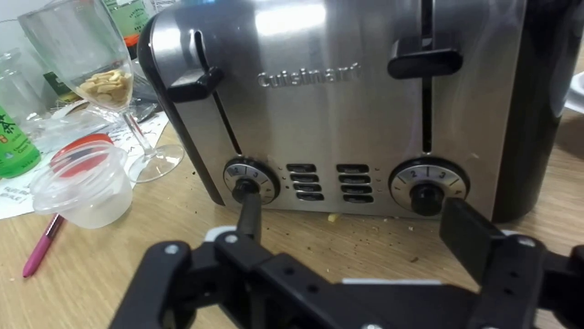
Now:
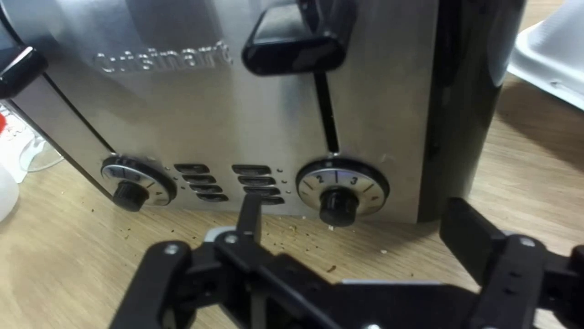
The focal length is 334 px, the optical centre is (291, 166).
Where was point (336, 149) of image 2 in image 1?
[429, 149]
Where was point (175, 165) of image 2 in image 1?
[287, 165]
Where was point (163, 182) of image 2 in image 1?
[273, 180]
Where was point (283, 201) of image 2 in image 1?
[372, 199]
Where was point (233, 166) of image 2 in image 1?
[338, 165]
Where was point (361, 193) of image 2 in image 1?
[447, 187]
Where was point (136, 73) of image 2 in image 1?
[284, 87]
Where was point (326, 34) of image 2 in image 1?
[449, 49]
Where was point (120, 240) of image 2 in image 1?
hidden
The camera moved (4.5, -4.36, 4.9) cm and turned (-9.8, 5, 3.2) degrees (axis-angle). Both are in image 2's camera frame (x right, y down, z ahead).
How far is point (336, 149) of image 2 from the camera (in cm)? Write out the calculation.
Same point in image 1: (429, 149)
Lens distortion: small
Corrected for the turn = (429, 149) rotated by (9.8, -5, -3.2) degrees = (396, 85)
Shift in y = 85 − 149 = -64 px
Pixels from centre = 85 − 166 = -81 px
Depth = (focal length × move down − pixels from centre × move ahead) / shift = (334 × (-4.36) − (-81) × 4.9) / (-64) = (-1456.24 − (-396.9)) / (-64) = -1059.34 / (-64) = 16.6 cm
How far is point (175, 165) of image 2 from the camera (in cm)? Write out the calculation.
Same point in image 1: (287, 165)
Lens distortion: small
Corrected for the turn = (287, 165) rotated by (9.8, -5, -3.2) degrees = (256, 108)
Shift in x = 256 − 175 = 81 px
Pixels from centre = 256 − 291 = -35 px
Depth = (focal length × move right − pixels from centre × move ahead) / shift = (334 × 4.5 − (-35) × 4.9) / 81 = (1503 − (-171.5)) / 81 = 1674.5 / 81 = 20.7 cm
